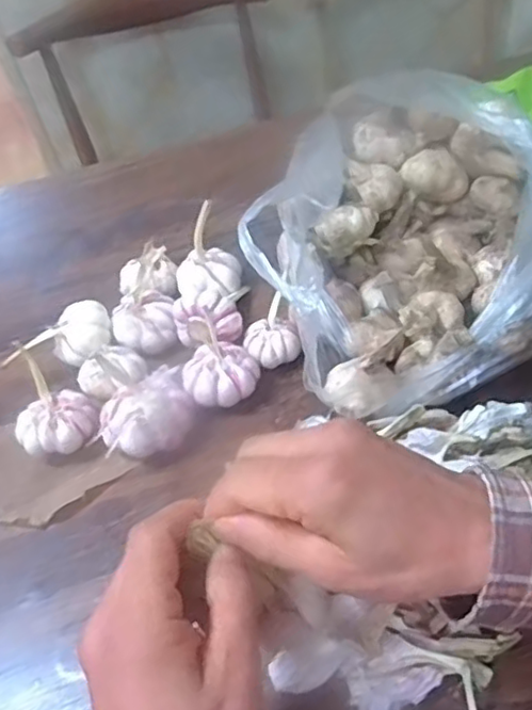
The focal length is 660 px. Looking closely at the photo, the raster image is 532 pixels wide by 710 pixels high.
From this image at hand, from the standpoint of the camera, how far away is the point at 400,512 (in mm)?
257

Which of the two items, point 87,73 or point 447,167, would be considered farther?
point 87,73

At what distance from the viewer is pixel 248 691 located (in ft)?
0.838

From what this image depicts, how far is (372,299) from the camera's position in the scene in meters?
0.540

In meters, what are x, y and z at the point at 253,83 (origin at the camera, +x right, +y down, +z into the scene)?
(-0.022, -0.565, 1.408)

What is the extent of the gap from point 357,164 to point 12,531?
387 mm

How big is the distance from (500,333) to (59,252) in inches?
18.22

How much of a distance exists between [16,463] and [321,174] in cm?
31.6

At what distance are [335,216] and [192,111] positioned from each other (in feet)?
3.305

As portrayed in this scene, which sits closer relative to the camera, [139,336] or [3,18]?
[139,336]

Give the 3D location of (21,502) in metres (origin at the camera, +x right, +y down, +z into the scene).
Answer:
(-0.173, 0.106, 0.494)

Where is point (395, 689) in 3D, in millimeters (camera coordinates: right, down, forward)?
(71, 182, 350)

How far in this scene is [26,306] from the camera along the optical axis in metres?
0.652

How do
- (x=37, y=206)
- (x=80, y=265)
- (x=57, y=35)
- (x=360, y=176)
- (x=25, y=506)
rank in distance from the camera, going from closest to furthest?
(x=25, y=506) < (x=360, y=176) < (x=80, y=265) < (x=37, y=206) < (x=57, y=35)

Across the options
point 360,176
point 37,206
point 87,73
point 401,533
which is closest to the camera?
point 401,533

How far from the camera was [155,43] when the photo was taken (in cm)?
135.7

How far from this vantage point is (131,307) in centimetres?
56.1

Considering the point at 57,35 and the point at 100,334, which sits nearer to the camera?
the point at 100,334

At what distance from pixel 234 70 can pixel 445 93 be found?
985 millimetres

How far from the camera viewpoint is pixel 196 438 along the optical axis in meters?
0.508

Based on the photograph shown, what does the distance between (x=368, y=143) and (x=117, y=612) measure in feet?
1.449

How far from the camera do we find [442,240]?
0.571 meters

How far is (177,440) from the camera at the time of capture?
0.491m
